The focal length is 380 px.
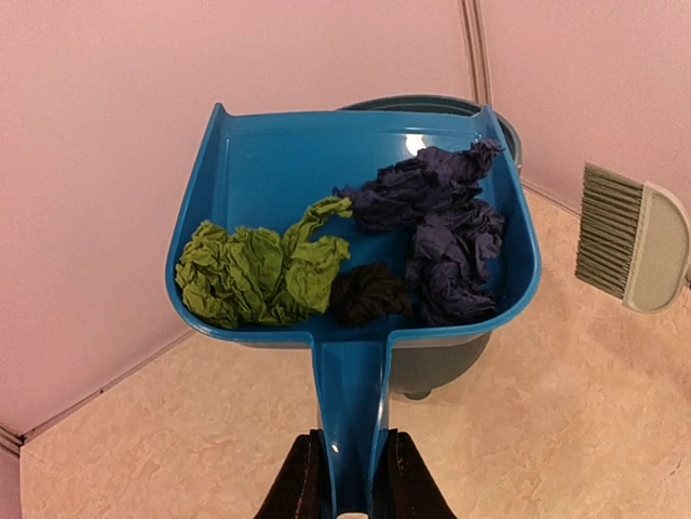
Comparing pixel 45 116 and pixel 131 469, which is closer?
pixel 45 116

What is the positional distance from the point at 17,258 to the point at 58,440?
13.28 inches

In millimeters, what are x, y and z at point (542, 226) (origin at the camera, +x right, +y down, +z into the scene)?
(322, -55, 570)

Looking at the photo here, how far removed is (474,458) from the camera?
35.8cm

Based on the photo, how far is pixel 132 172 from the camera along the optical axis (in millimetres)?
462

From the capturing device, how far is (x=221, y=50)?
444mm

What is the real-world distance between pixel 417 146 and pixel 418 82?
0.56 meters

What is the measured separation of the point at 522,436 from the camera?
0.36 m

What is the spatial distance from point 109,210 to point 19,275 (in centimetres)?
18.4

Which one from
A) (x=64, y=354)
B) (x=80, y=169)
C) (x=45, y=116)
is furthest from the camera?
(x=64, y=354)

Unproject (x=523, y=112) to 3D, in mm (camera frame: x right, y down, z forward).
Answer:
(342, -285, 649)

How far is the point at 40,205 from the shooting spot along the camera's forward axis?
405 millimetres

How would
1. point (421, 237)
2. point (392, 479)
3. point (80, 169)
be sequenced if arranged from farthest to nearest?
point (80, 169)
point (421, 237)
point (392, 479)

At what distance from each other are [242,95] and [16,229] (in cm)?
38.3

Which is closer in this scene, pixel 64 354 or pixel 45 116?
pixel 45 116

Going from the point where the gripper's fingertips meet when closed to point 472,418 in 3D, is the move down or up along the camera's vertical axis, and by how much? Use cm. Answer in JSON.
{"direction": "down", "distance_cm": 12.9}

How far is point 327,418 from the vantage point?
0.279 feet

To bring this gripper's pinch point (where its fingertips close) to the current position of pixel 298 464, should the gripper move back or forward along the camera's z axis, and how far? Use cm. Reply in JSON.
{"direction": "back", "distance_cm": 1.8}

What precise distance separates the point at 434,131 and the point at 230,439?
0.45m

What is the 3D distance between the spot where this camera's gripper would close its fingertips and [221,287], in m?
0.06

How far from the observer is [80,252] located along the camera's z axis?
0.47m

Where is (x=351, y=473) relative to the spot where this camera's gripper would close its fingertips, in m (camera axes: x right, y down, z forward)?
(0.000, -0.001, -0.014)

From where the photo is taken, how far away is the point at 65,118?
375 millimetres

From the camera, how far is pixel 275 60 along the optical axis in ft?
1.60

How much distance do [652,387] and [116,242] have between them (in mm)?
746

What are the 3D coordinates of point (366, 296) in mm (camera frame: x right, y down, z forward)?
(6, 11, 116)
